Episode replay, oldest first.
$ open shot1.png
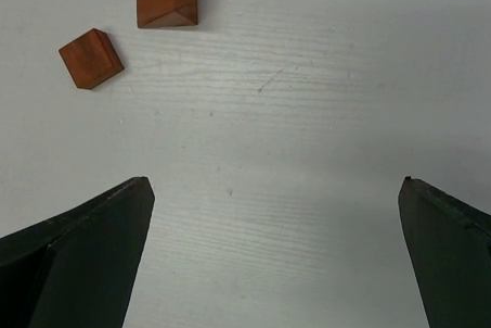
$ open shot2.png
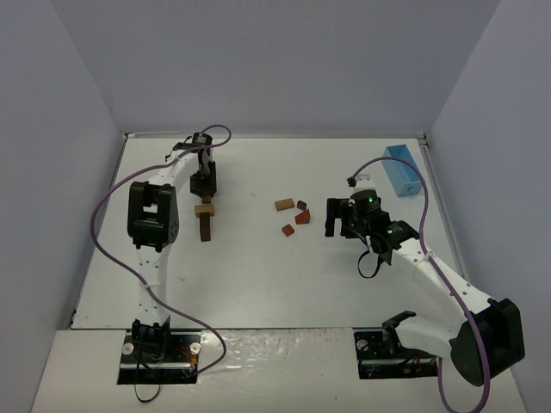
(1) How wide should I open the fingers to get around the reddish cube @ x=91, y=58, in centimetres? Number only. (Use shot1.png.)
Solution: 3
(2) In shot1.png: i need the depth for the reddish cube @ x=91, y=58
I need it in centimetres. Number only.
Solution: 27
